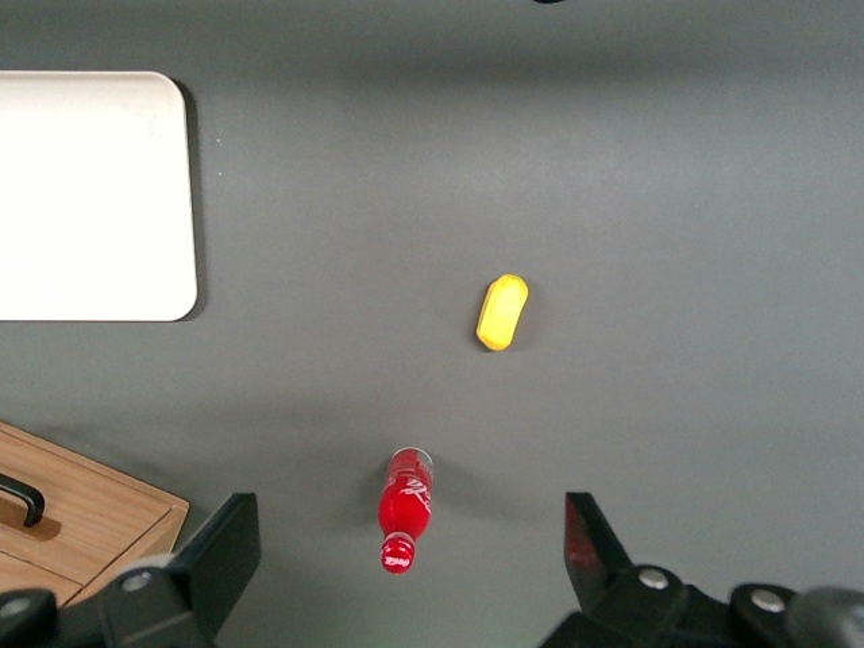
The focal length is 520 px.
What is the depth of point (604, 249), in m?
0.591
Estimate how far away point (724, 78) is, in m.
0.566
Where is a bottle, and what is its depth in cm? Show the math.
Location: (407, 498)
Edges: (380, 508), (429, 512)
Size in pixels = √((429 - 380)² + (512 - 508)²) = 49 px
True size ≈ 4.9 cm
Distance = focal length · true size / size in pixels = 520 · 4.9 / 49 = 52.0 cm
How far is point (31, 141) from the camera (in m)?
0.561
